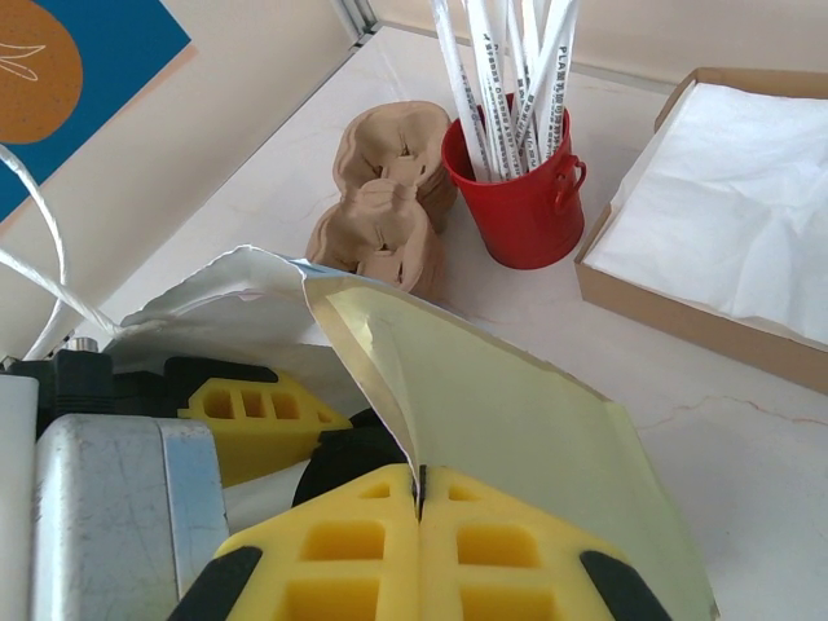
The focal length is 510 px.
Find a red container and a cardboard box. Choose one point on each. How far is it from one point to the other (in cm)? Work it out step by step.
Red container: pixel (527, 216), depth ≈ 38.7 cm
Cardboard box: pixel (800, 362), depth ≈ 30.8 cm
Offset across the image ≈ 18.2 cm
Depth offset = 38.7 - 30.8 = 7.9 cm
Straight-line distance = sqrt(offset across the image^2 + depth offset^2) = sqrt(18.2^2 + 7.9^2) = 19.8 cm
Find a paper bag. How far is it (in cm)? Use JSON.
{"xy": [472, 406], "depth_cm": 11.6}
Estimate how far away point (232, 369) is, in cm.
14.9
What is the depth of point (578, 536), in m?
0.07
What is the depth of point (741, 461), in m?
0.32
